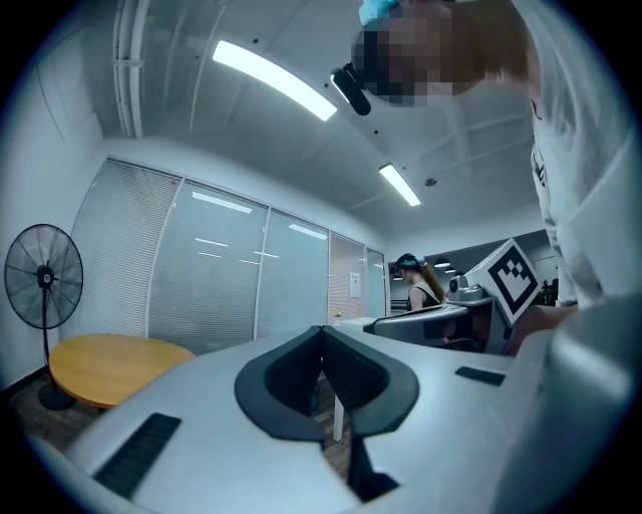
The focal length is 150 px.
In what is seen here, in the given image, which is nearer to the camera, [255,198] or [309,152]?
[255,198]

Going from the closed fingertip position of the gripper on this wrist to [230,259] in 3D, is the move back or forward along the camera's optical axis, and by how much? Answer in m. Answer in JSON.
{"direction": "forward", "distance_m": 1.333}

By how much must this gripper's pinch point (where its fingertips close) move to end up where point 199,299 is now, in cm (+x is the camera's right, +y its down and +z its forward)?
(-115.8, 35.9, 107.0)

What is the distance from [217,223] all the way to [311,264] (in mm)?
1292

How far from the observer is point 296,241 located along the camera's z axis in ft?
6.63

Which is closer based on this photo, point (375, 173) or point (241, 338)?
point (241, 338)

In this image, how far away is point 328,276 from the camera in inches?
90.85

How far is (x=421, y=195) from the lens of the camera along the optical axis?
3.01 m

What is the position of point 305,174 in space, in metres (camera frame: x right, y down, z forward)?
(-0.251, -1.362, 2.320)

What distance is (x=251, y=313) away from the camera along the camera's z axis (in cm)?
150.0

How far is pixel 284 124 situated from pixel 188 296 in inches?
95.93

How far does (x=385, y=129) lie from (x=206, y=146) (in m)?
2.48

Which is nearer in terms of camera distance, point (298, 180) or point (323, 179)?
point (298, 180)

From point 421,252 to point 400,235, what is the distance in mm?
683

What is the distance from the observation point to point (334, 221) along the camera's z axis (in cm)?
262.3

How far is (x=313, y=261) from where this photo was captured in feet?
7.08

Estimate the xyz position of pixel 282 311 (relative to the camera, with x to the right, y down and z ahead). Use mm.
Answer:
(-460, 669, 1732)

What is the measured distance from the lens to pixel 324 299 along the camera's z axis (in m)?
2.19

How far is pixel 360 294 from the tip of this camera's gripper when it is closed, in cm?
286.4

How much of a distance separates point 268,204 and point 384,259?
307.7cm

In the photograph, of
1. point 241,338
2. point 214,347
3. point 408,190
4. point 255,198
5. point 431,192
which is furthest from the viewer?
point 431,192

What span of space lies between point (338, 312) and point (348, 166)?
96.12 inches

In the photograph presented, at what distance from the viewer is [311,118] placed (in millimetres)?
1654

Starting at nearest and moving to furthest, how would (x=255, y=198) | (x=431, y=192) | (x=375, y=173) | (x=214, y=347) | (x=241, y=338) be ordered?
(x=214, y=347) < (x=241, y=338) < (x=255, y=198) < (x=375, y=173) < (x=431, y=192)

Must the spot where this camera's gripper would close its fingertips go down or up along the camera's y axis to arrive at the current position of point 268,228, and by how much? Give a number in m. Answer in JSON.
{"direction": "up", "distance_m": 0.395}

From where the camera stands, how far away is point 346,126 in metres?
1.75

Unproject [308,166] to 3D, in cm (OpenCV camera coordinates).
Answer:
(-20.9, -155.6, 238.0)
